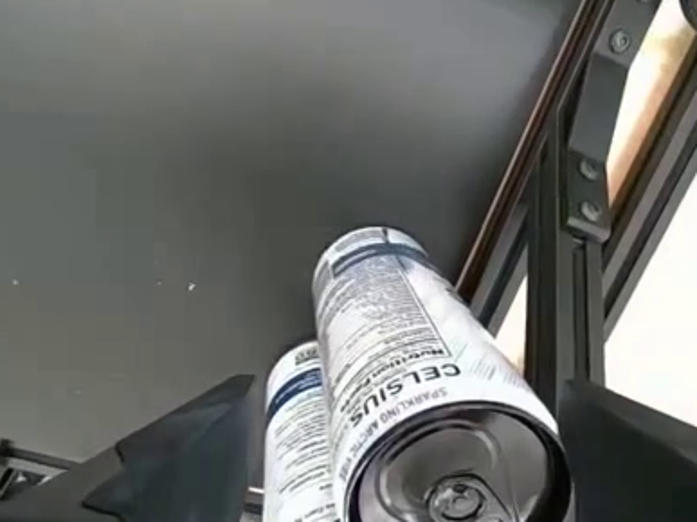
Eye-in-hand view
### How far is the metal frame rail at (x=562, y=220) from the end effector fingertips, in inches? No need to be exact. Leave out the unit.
5

